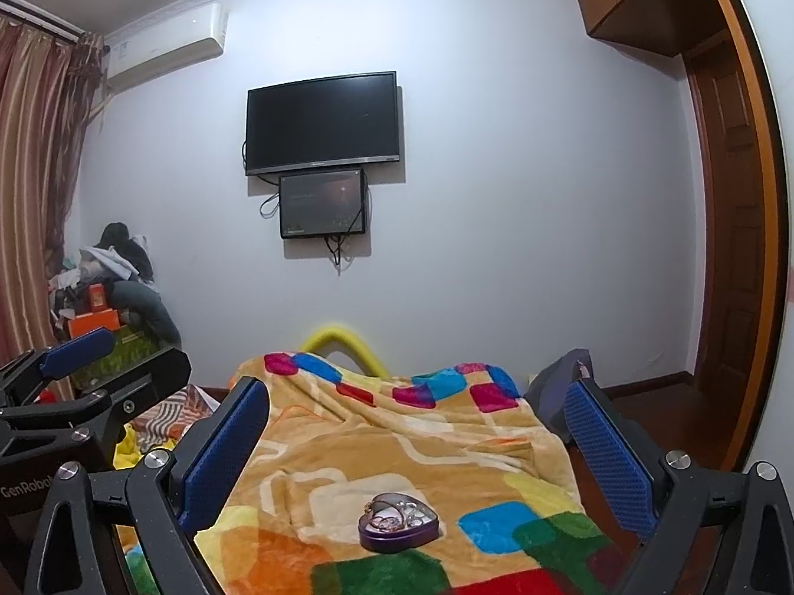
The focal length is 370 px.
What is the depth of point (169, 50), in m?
1.354
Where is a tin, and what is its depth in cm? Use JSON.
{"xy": [397, 520], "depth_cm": 40.6}
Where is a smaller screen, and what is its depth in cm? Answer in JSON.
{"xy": [322, 210], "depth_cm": 155.1}
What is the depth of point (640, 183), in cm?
162.5
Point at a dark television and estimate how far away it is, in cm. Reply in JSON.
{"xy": [322, 121], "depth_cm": 150.2}
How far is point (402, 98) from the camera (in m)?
1.563
